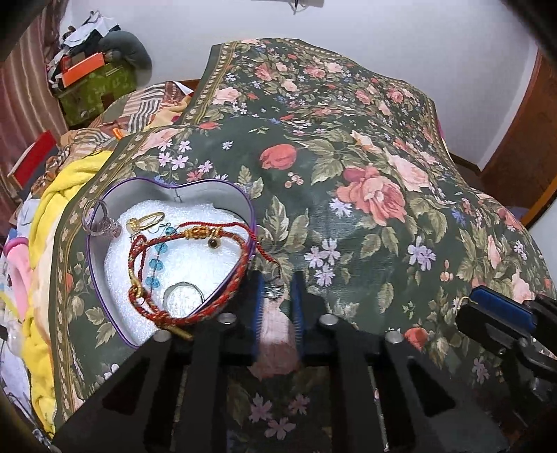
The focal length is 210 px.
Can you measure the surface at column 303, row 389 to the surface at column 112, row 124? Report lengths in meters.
0.945 m
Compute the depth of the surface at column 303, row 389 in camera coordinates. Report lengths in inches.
3.4 in
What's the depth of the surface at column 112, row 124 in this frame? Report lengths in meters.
0.572 m
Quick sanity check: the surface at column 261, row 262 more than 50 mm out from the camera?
yes
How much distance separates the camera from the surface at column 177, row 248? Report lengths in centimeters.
10.3 cm
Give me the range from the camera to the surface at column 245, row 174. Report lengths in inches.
6.2 in
